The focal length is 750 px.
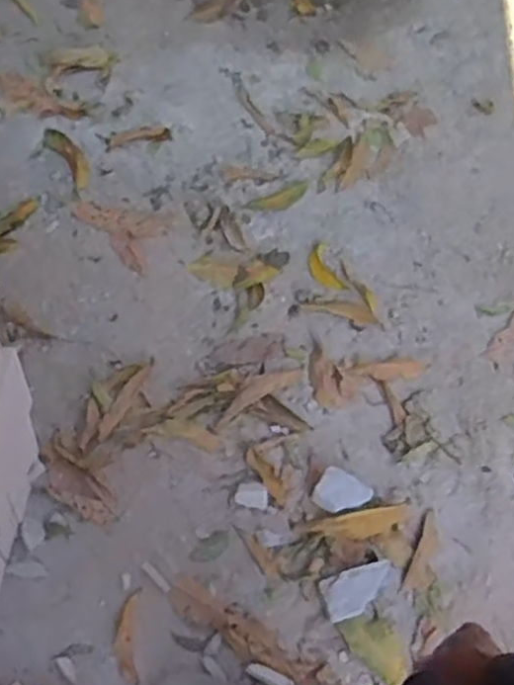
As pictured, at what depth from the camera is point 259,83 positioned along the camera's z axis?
216.7 cm

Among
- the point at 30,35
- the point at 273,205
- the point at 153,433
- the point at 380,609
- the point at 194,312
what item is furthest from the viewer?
the point at 30,35

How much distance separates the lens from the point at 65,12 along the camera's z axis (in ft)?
7.296

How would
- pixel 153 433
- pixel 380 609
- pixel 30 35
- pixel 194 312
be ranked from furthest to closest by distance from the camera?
pixel 30 35, pixel 194 312, pixel 153 433, pixel 380 609

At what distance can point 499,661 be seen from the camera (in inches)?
26.07

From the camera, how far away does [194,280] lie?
1.804 m

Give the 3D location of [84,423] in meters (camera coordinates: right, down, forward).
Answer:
(-0.352, 0.165, 1.544)

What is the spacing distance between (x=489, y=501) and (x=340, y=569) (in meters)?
0.362

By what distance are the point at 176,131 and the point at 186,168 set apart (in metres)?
0.126

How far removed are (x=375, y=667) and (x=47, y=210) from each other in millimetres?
1257

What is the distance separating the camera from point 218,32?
2230 millimetres

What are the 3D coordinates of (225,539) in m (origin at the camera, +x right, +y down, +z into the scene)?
(-0.059, 0.374, 1.443)

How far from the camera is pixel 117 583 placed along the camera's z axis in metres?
1.386

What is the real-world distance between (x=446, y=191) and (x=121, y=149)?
2.838ft

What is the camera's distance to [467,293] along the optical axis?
1.819 meters

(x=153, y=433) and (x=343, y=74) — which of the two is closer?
(x=153, y=433)

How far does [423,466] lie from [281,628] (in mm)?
450

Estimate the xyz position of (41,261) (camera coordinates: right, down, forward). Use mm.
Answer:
(-504, -189, 1764)

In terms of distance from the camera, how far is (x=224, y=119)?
2.071 meters

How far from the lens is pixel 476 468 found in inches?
62.66

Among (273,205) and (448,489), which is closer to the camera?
(448,489)

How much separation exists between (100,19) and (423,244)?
1.180 meters

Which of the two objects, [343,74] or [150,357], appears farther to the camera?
[343,74]
